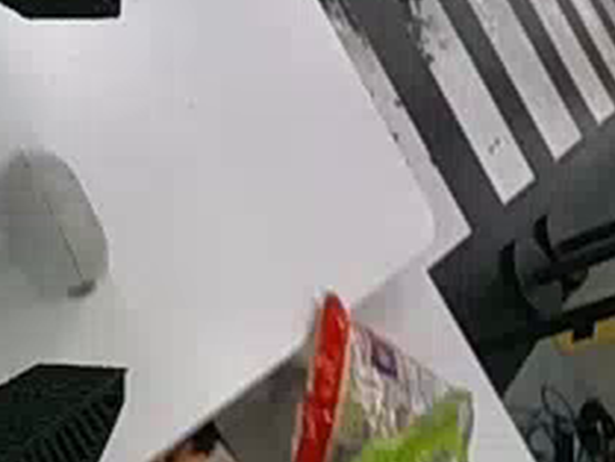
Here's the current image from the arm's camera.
Prompt: What's the range from the camera to the scanner near (51, 225) (feet)?
Response: 1 foot

Prompt: Depth to the spot at pixel (75, 251), please. [feet]
Response: 1 foot

Prompt: From the camera, how far is the spot at pixel (454, 242) (feet)?
Response: 7 feet

Prompt: What is the Euclidean distance between the scanner near (51, 225) and the spot at pixel (607, 381) (feet)?
Response: 7 feet

Prompt: How much further from the lens than the spot at pixel (489, 101) is the spot at pixel (545, 86) (feet)?
Response: 2 feet

